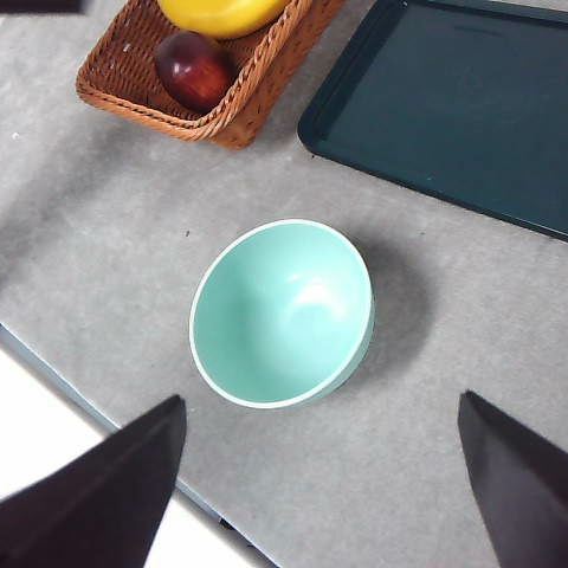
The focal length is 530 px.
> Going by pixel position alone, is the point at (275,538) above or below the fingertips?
In the picture, the point at (275,538) is below the fingertips.
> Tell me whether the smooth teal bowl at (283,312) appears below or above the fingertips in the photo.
The smooth teal bowl at (283,312) appears above the fingertips in the photo.
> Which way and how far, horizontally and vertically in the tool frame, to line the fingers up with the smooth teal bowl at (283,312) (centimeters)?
The alignment correction needed for the smooth teal bowl at (283,312) in gripper coordinates is 2.8cm to the left and 8.6cm down.
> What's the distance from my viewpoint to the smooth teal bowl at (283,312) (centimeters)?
The smooth teal bowl at (283,312) sits about 37.9cm away.
